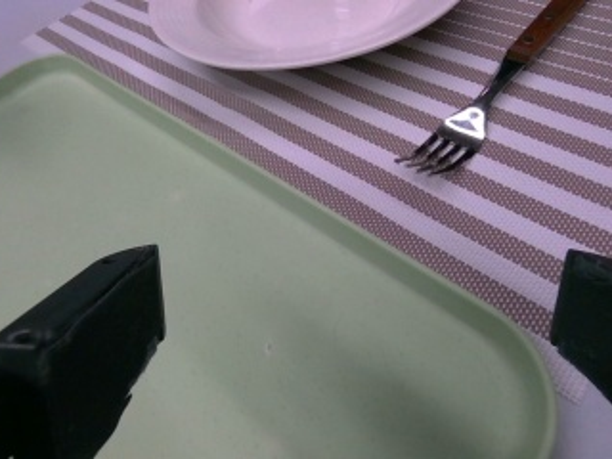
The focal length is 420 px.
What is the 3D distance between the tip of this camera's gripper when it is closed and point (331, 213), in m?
0.067

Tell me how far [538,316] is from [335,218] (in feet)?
0.283

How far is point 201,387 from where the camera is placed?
15.9cm

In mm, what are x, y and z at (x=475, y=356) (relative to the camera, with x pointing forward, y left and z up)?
(146, -60, -45)

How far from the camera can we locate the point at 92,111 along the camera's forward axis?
272 millimetres

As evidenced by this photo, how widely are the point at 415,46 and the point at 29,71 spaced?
0.887 feet

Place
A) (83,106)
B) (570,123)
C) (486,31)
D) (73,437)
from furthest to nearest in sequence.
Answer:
(83,106)
(486,31)
(570,123)
(73,437)

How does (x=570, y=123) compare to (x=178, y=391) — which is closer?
(x=178, y=391)

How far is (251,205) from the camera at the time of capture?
0.667ft

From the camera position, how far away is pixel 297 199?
18.8 cm

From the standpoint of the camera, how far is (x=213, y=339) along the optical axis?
0.555 ft

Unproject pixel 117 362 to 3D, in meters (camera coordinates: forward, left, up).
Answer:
(0.072, 0.032, -0.023)

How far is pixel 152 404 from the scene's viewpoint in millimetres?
159

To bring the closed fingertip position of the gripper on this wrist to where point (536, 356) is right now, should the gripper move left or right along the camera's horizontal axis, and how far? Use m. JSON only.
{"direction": "right", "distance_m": 0.064}

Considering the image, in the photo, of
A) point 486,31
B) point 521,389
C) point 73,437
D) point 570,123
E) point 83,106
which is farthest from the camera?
point 83,106

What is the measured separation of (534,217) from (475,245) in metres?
0.030

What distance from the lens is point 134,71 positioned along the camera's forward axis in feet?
0.960

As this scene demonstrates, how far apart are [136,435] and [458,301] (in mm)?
128

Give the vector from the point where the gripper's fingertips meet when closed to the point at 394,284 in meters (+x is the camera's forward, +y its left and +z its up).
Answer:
(0.054, -0.025, -0.015)

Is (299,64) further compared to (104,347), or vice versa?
(299,64)

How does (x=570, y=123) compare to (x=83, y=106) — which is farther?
(x=83, y=106)

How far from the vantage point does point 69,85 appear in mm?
294

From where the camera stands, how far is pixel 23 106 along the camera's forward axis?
0.291m

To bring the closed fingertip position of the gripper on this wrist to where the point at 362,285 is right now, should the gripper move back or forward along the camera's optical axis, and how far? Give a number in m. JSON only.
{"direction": "forward", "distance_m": 0.057}

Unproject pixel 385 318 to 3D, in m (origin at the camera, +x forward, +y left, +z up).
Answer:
(0.160, -0.031, -0.034)

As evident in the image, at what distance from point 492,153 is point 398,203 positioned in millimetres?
53

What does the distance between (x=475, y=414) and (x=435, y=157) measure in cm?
11.7
